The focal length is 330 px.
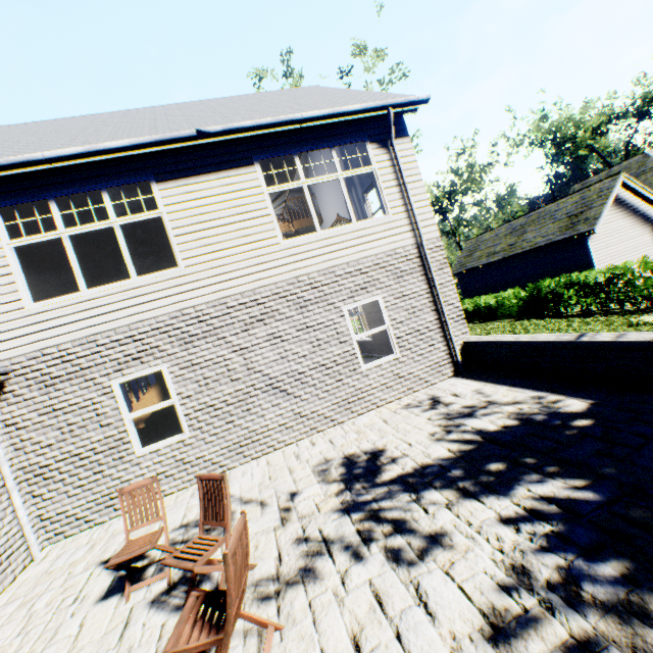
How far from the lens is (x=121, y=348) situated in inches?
256

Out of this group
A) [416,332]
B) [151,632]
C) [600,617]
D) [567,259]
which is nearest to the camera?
[600,617]

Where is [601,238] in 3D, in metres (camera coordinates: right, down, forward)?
(13.92, -4.47, 16.53)

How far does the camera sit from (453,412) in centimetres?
619

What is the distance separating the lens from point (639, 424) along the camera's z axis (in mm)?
4086

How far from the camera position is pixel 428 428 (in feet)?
19.3

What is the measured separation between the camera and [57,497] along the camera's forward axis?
6125mm

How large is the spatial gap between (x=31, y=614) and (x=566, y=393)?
8.37 metres

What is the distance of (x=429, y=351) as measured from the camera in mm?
8211

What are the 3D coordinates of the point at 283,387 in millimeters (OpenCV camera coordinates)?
(-964, 1350, 7262)

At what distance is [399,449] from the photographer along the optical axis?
544 cm

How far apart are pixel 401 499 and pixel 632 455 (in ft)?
8.51

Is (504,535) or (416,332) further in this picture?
(416,332)

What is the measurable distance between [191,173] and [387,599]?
306 inches

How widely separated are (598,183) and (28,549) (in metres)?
25.4

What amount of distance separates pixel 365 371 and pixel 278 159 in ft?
19.4

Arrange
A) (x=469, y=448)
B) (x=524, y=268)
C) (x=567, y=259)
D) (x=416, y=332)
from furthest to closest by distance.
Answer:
(x=524, y=268)
(x=567, y=259)
(x=416, y=332)
(x=469, y=448)

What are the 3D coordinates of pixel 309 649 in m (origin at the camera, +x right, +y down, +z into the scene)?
(-0.14, 2.59, 2.62)

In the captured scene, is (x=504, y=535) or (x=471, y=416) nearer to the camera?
(x=504, y=535)

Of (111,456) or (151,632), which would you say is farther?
(111,456)

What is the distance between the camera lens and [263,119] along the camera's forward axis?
274 inches

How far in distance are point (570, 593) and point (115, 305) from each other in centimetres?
765

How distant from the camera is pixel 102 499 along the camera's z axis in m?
6.30
